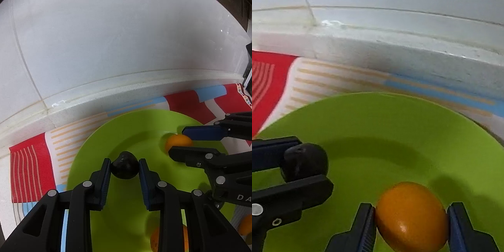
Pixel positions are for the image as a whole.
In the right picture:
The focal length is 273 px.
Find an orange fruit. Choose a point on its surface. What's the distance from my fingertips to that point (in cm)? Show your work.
Where the fingertips would meet: pixel (413, 212), depth ~ 12.9 cm
Orange fruit: pixel (412, 220), depth ~ 10.3 cm
Ahead = object depth - fingertip depth = 10.3 - 12.9 = -2.6 cm
Right of the fingertips ~ 0.0 cm
Down from the fingertips ~ -0.4 cm
Straight-line distance = sqrt(ahead**2 + right**2 + down**2) = sqrt((-2.6)**2 + 0.0**2 + (-0.4)**2) = 2.6 cm
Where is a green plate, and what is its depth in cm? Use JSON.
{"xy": [496, 169], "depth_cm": 14.0}
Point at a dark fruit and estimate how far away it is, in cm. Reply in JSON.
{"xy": [306, 160], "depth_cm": 13.8}
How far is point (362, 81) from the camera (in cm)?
20.0
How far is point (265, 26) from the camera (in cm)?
23.5
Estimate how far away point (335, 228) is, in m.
0.15
